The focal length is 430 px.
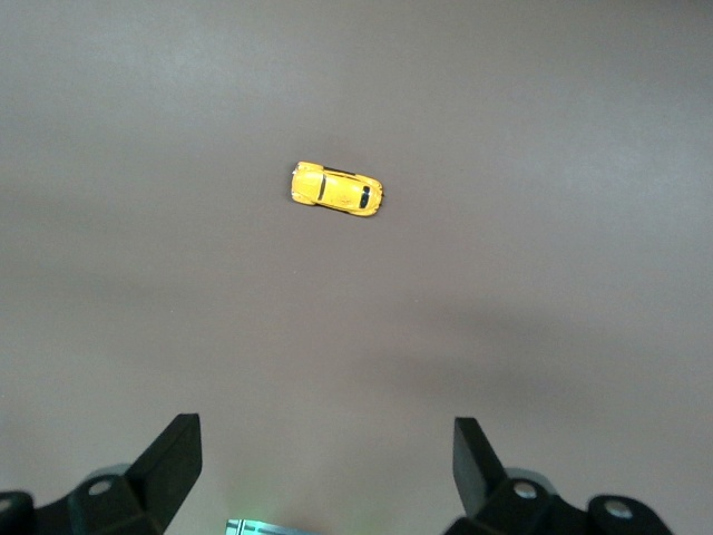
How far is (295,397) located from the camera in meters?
0.581

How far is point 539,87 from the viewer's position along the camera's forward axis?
1.632 ft

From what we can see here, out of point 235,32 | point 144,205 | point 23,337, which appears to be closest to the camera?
point 235,32

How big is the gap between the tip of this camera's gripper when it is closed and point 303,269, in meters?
0.389

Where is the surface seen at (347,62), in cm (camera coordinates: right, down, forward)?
(-1.4, -23.7, 49.3)

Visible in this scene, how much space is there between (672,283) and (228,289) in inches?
22.31

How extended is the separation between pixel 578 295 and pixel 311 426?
393 mm

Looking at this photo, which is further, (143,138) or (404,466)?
(404,466)

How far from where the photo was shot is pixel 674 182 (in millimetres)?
520

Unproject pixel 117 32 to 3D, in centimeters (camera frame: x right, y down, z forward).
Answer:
(-27.5, -26.9, 48.5)

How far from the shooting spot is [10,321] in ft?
1.830

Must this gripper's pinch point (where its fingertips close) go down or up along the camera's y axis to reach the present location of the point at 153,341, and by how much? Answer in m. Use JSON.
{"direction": "down", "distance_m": 0.035}

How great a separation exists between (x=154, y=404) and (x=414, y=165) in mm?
467

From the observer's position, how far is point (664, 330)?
22.02 inches

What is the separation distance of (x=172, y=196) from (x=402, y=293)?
1.013 ft

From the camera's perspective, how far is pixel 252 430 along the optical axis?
1.941 ft

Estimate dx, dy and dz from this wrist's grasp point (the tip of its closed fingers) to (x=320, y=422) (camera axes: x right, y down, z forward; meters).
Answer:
(-0.043, 0.151, 0.425)

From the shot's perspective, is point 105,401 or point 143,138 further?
point 105,401

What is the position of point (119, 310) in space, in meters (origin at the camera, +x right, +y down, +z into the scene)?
(-0.310, 0.053, 0.555)

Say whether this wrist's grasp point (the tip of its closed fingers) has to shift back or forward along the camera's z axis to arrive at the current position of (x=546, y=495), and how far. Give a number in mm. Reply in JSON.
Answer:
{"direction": "back", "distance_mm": 61}

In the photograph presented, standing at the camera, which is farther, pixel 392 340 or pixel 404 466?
pixel 404 466

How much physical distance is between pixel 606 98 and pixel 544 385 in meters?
0.365

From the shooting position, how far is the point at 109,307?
1.817 feet

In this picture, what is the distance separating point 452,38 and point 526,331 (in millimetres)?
368

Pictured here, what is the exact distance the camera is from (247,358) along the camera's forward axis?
56.8 centimetres

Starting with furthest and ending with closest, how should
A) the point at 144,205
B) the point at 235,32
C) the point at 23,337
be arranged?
the point at 23,337 > the point at 144,205 > the point at 235,32

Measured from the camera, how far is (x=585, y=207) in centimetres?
52.7
